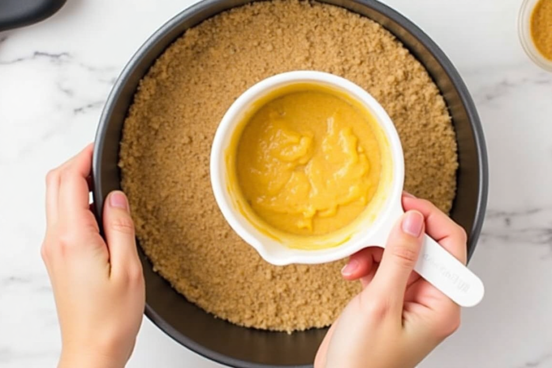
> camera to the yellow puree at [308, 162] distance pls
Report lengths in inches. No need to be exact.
The camera is 25 in from the yellow puree at [308, 162].
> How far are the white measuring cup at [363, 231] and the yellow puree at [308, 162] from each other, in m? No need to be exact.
Approximately 0.05 m.
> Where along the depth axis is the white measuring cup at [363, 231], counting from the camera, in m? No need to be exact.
Close to 0.65 m.
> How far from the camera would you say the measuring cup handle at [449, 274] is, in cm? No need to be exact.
60 cm or so.
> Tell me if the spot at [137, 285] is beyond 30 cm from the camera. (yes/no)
yes
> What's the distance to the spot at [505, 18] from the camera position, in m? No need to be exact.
0.70 m or so.
